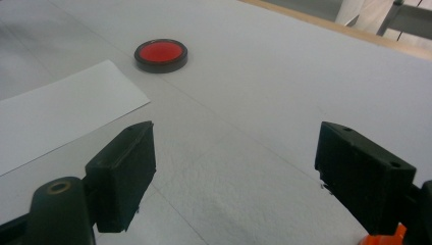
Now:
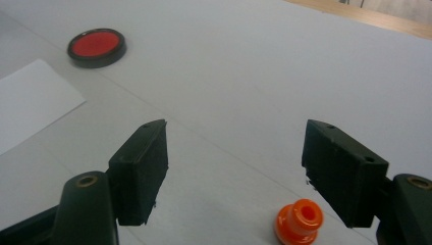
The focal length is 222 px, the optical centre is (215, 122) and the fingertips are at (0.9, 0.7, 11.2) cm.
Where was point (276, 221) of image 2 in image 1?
out of view
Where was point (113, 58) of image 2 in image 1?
[176, 66]
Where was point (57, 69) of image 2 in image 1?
[124, 71]
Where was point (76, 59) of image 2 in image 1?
[142, 63]
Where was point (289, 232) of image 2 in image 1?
out of view
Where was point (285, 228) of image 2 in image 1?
out of view
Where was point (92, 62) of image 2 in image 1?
[156, 68]
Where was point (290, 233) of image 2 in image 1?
out of view
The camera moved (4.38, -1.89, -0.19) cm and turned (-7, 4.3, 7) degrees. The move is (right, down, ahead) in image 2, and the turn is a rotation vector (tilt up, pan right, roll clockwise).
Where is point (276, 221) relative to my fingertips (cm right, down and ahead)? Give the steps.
Match in image 1: out of view, so can't triangulate
Estimated depth ≈ 14.7 cm
Right of the camera = (x - centre x) * depth / focal length = (276 - 215) * 14.7 / 222 = 4.0 cm
Down from the camera = (y - centre y) * depth / focal length = (221 - 122) * 14.7 / 222 = 6.6 cm
Offset = (right, down, depth) - fingertips = (4.0, 6.6, 14.7) - (0.9, 0.7, 11.2) = (3.1, 5.9, 3.5) cm
If I closed now, would that point be between the fingertips? no
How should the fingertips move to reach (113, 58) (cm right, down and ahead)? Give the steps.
Match in image 1: (176, 66)
Lens distortion: small
With the camera's turn undone = (176, 66) rotated by (7, -4.3, -7) degrees = (148, 41)
Disparity in x = 148 - 113 = 35 px
Pixels from centre = 148 - 215 = -67 px
Depth = (focal length * move right - pixels from centre * move ahead) / disparity = (222 * 4.38 - (-67) * (-0.19)) / 35 = (972.36 - 12.73) / 35 = 959.63 / 35 = 27.4 cm
Right of the camera = (x - centre x) * depth / focal length = (113 - 215) * 27.4 / 222 = -12.6 cm
Down from the camera = (y - centre y) * depth / focal length = (58 - 122) * 27.4 / 222 = -7.9 cm
Offset = (right, down, depth) - fingertips = (-12.6, -7.9, 27.4) - (0.9, 0.7, 11.2) = (-13.5, -8.6, 16.2) cm
If I closed now, would that point be between the fingertips? no
